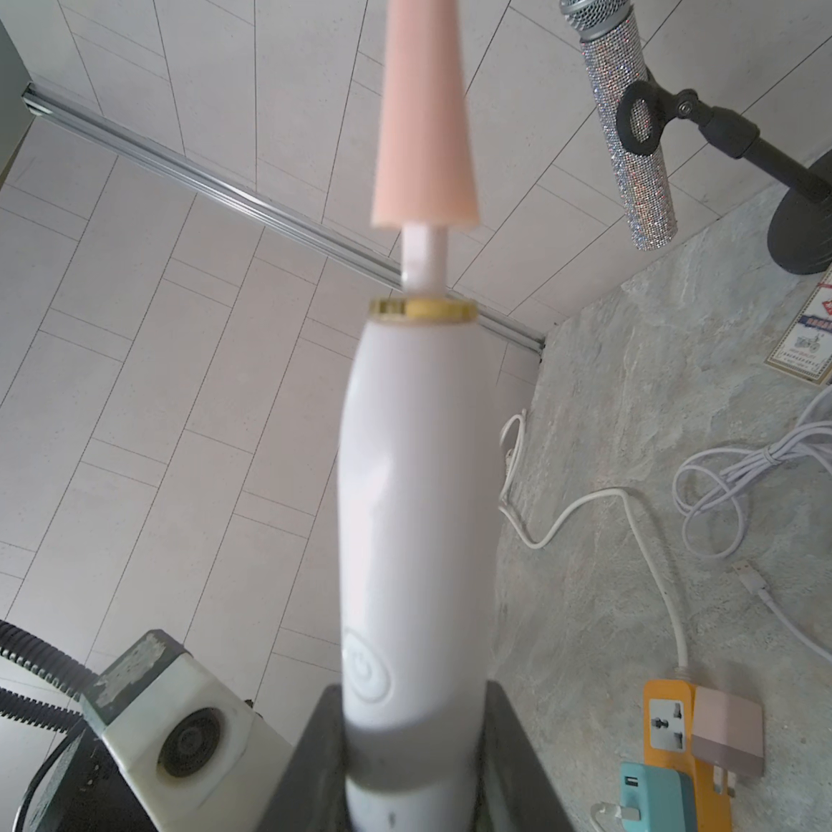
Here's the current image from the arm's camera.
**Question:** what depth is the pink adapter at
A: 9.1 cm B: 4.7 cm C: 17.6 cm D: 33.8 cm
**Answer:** D

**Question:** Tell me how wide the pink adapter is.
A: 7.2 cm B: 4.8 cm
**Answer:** B

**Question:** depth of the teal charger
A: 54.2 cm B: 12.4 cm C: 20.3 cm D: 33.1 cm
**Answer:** D

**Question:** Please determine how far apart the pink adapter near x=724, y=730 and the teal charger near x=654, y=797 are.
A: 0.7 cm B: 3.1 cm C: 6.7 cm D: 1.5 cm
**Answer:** C

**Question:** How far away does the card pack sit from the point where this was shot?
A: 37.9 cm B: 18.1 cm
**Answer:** A

